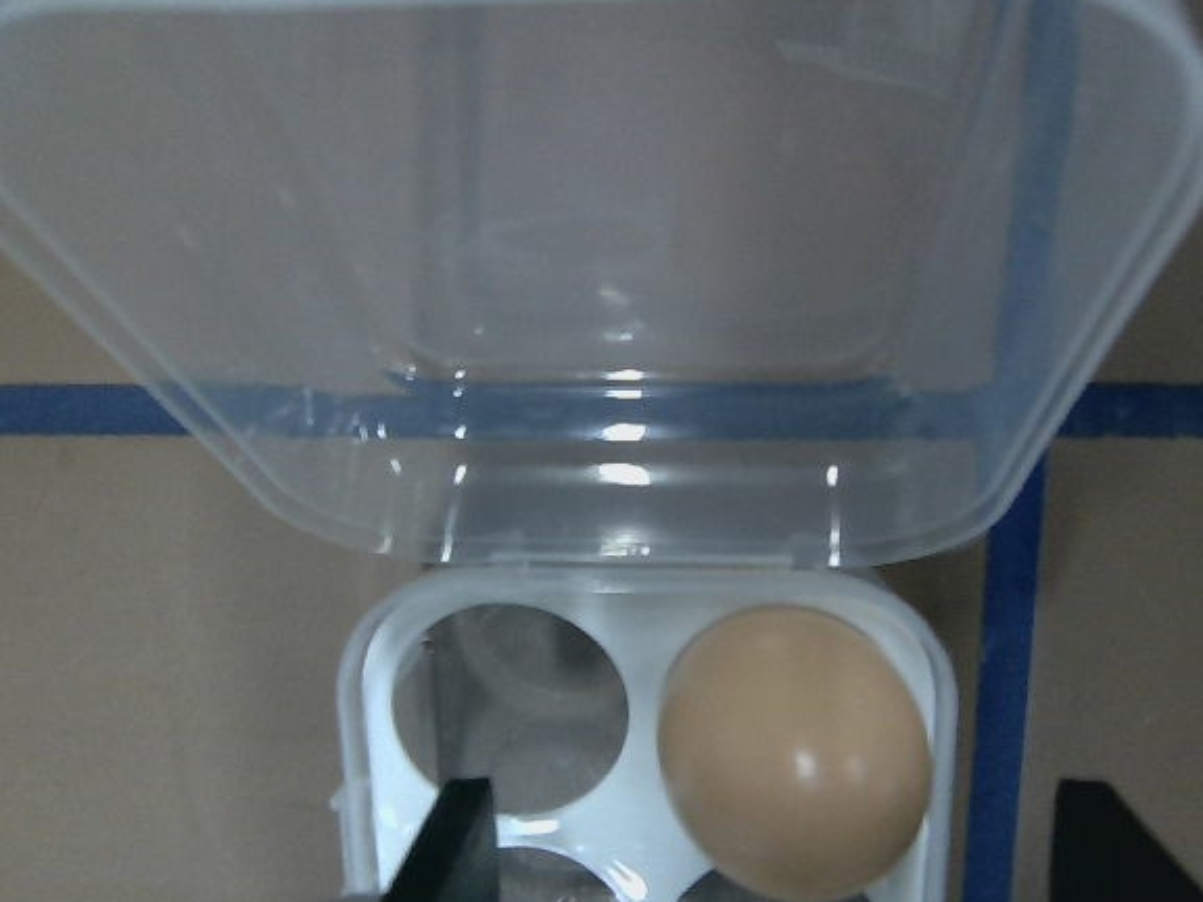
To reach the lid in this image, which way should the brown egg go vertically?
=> Up
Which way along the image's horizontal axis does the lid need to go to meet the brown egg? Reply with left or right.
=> Right
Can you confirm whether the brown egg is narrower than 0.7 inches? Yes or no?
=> No
